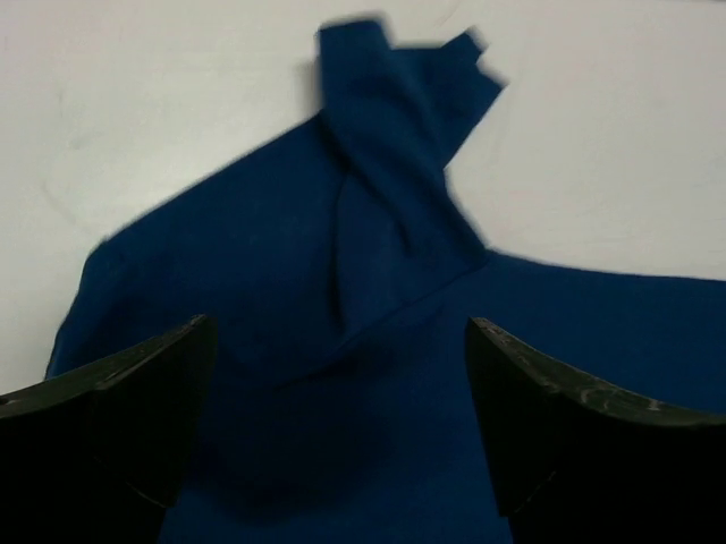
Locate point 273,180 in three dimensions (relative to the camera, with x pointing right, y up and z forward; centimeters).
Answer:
(-4.0, 4.7, 21.9)

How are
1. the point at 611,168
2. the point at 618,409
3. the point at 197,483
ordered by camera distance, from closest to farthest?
1. the point at 618,409
2. the point at 197,483
3. the point at 611,168

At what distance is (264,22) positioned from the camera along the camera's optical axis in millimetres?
221

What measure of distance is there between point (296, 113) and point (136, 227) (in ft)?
0.31

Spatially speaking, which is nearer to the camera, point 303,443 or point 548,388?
point 548,388

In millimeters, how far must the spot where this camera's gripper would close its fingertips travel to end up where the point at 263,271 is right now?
76

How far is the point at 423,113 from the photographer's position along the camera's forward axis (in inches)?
8.89

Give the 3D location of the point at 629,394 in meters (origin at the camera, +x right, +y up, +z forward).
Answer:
(0.051, -0.022, 0.082)

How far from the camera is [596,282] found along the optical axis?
0.858 ft

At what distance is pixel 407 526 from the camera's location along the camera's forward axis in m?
0.22

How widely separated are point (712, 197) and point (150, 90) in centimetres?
34.0

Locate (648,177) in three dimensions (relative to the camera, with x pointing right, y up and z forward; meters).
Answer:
(0.183, 0.062, 0.274)

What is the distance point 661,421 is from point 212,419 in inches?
7.21

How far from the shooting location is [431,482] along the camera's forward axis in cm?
22.2

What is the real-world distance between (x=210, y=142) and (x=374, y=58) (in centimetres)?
9.1

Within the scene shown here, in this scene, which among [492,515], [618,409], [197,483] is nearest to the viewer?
[618,409]

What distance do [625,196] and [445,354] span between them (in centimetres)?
15.4

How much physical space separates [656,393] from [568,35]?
8.78 inches

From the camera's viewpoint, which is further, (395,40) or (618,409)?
(395,40)

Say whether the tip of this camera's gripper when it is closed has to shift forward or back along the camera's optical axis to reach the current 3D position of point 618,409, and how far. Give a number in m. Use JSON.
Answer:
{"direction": "back", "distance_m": 0.079}

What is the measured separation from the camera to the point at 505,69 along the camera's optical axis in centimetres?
25.3

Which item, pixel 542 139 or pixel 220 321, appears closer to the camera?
pixel 220 321

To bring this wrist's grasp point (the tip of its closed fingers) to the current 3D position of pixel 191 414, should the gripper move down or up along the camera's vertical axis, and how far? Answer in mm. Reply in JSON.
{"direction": "down", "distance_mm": 23}

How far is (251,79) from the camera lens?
8.61 inches

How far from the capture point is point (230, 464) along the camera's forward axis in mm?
202

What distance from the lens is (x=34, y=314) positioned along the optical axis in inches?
7.61

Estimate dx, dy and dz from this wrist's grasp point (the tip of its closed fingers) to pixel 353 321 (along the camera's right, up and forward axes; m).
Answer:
(0.005, -0.005, 0.064)
